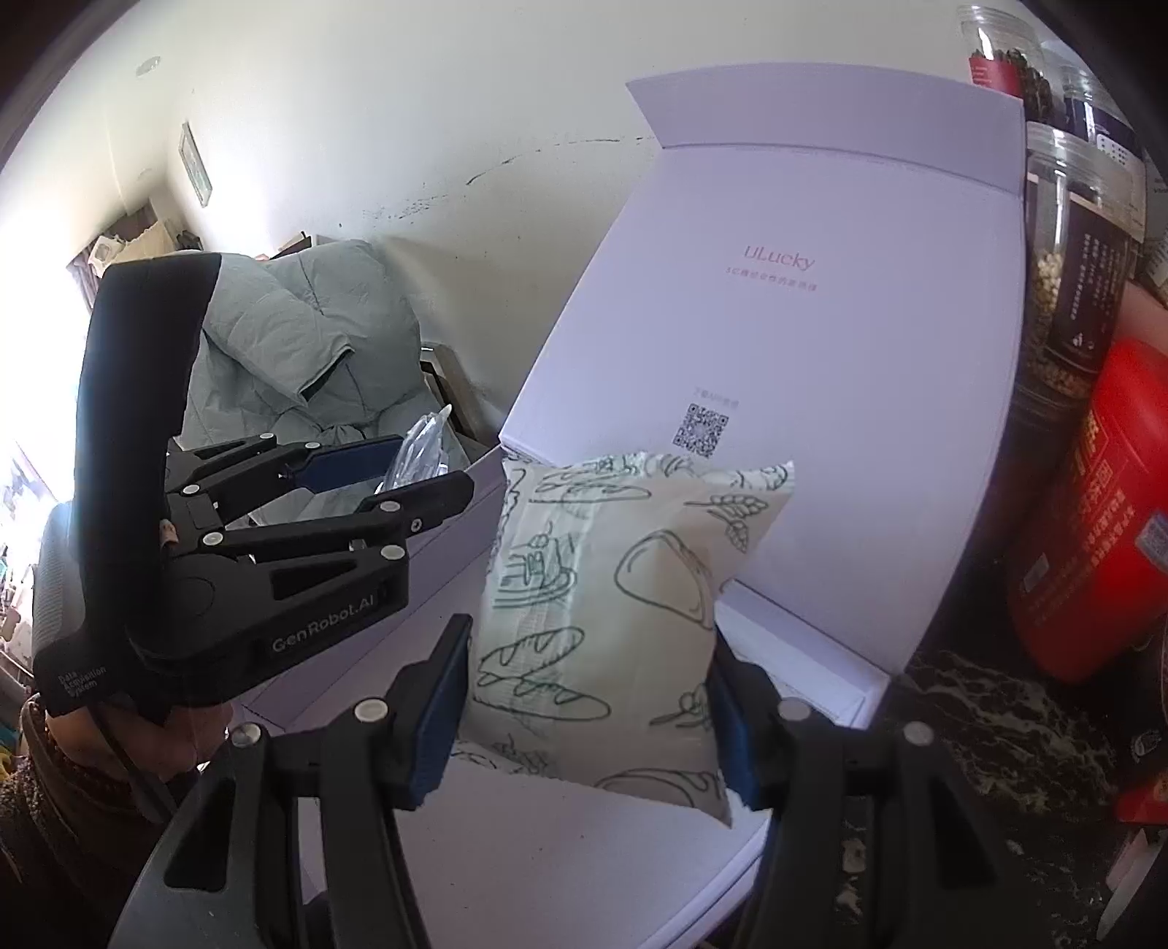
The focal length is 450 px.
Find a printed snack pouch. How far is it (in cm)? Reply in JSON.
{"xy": [606, 621], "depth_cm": 8.7}
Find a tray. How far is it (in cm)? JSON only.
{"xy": [511, 876], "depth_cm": 14.3}
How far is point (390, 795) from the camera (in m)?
0.060
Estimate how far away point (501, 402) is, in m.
0.776
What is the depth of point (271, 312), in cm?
51.8
